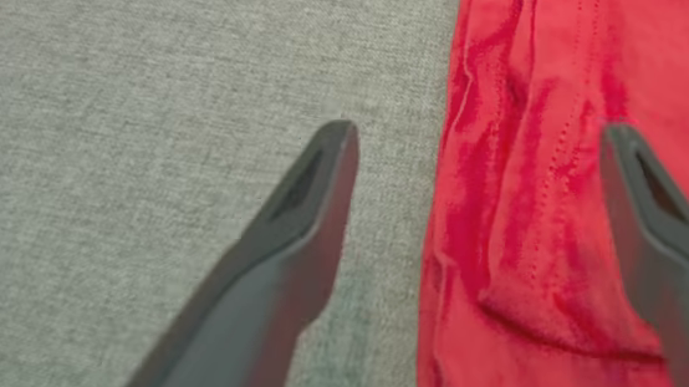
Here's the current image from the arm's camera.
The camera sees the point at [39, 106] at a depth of 0.163 metres.
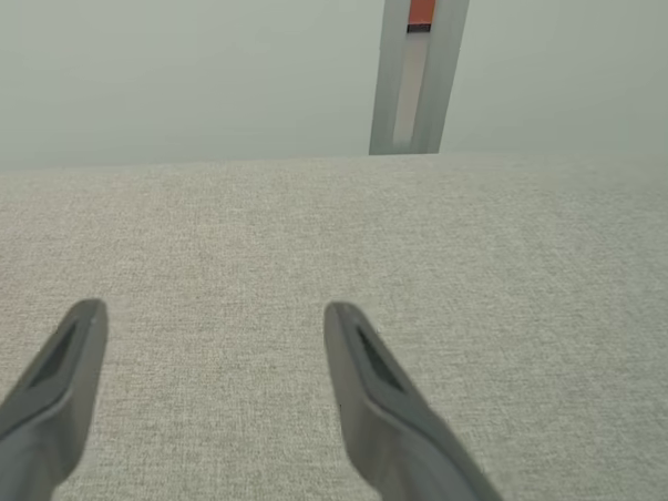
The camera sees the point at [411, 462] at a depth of 0.075 metres.
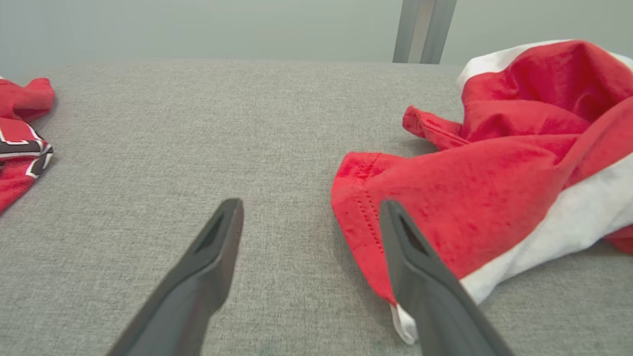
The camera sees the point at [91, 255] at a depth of 0.172 metres.
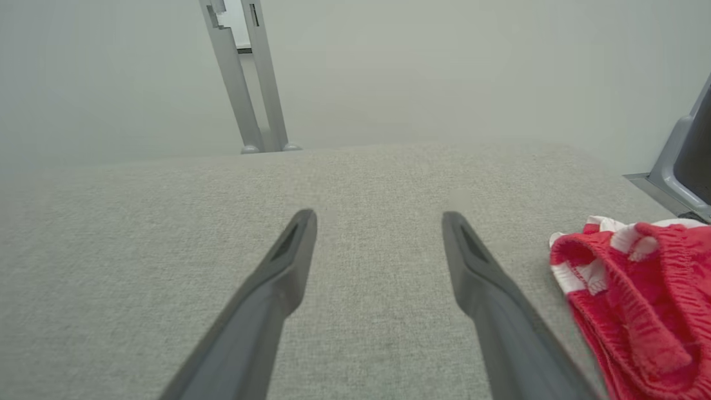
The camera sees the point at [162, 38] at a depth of 0.558 metres.
